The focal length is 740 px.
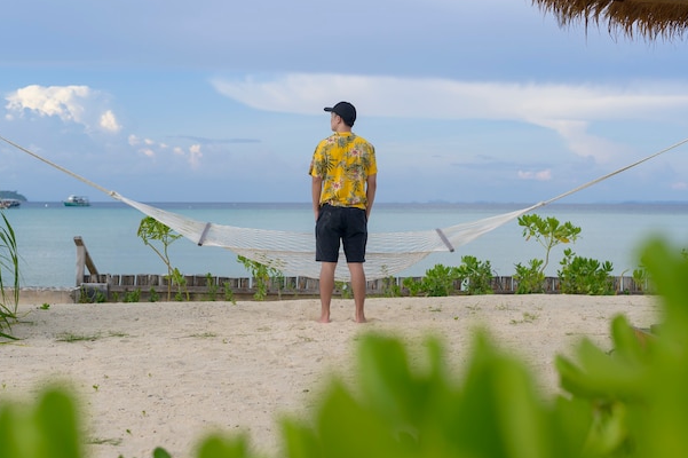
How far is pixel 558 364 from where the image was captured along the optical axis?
27 centimetres

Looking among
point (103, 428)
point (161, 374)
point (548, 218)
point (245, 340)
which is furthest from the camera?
point (548, 218)

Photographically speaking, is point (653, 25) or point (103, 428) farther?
point (653, 25)

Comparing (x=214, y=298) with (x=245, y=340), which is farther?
(x=214, y=298)

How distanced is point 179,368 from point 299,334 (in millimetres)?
939

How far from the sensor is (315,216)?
4.91 m

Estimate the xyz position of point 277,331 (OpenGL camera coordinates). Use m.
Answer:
(-0.39, -0.60, -4.37)

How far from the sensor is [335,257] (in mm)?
4840

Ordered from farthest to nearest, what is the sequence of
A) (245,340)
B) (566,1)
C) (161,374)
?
1. (566,1)
2. (245,340)
3. (161,374)

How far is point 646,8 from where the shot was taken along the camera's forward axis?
5.01m

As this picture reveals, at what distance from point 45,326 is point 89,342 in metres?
0.64

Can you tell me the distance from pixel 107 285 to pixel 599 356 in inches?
265

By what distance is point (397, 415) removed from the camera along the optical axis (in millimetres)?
214

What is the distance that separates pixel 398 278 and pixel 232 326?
8.47 feet

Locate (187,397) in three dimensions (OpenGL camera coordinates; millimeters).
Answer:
(-624, -672, -2962)

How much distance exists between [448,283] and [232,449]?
6.25 meters

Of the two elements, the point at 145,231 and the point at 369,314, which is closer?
the point at 369,314

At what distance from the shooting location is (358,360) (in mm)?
210

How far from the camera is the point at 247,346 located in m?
3.98

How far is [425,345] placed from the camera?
0.22 metres

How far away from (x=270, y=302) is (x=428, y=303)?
119 cm

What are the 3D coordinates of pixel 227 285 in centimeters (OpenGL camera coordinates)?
(-104, -50, -661)

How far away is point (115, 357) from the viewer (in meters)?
3.67
